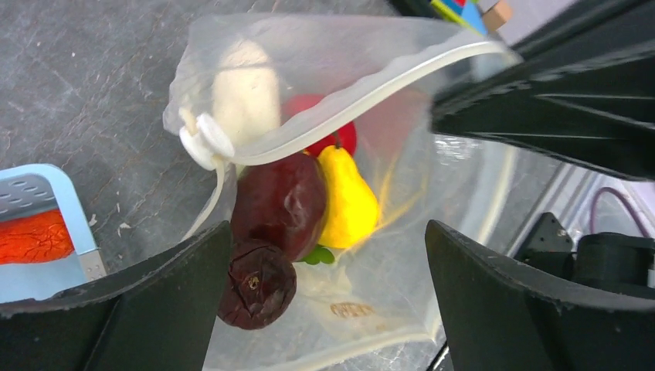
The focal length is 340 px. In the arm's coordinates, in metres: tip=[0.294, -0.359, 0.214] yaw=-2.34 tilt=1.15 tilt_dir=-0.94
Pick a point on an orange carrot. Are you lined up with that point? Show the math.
Orange carrot: pixel (35, 239)
Going straight down, the gripper lands at: (288, 240)
Offset right in the image ≈ -0.168 m
Offset up in the image ≈ 0.003 m
Image right, in the arm's axes = (cos(yaw), sin(yaw)) = (cos(-2.34), sin(-2.34)) = (-0.696, -0.718)
Image up, in the arm's axes = (-sin(yaw), cos(yaw)) = (0.718, -0.696)
Move = offset right × image right + offset up × image up = -0.168 × (-0.696, -0.718) + 0.003 × (0.718, -0.696) = (0.119, 0.119) m
New position = tip + move = (0.294, -0.359) + (0.119, 0.119) = (0.413, -0.240) m
Length of the move = √(0.119² + 0.119²) = 0.168 m
Lined up (within 0.02 m)? 0.168 ≥ 0.02, so no
